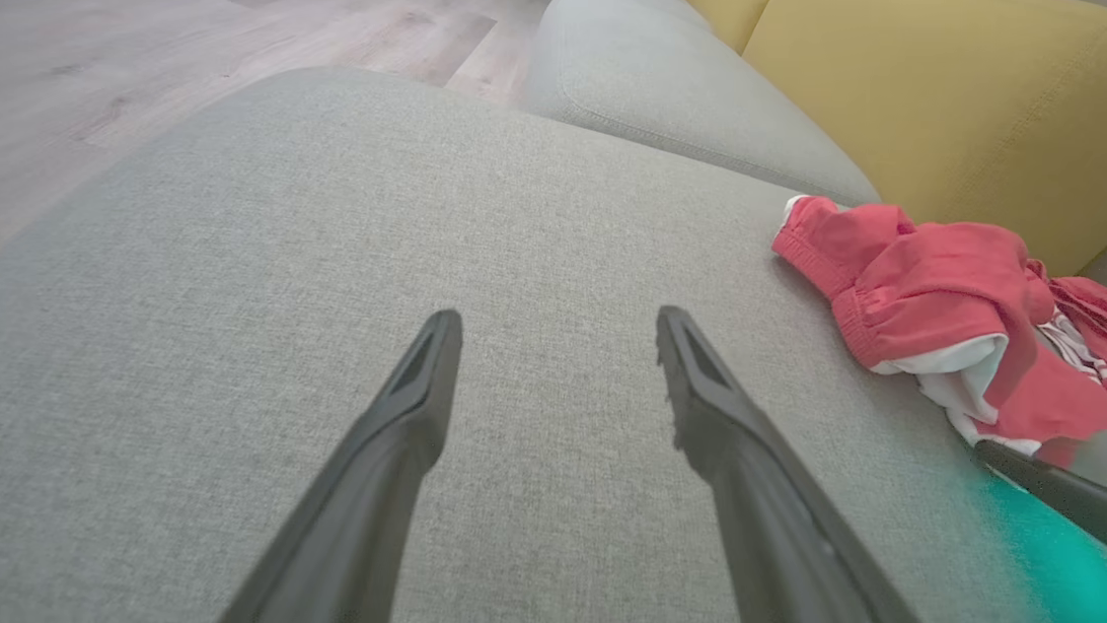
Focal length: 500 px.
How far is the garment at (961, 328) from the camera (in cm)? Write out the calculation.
Physical size ≈ 15.7 cm
Opposite edges: (867, 205), (1047, 442)
Size in pixels = √((1047 - 867)² + (442 - 205)²) = 298 px
Distance from the camera = focal length × physical size / size in pixels = 500 × 15.7 / 298 = 26.3 cm
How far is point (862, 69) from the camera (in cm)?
97.3
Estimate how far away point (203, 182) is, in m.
0.265
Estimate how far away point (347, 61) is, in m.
1.412
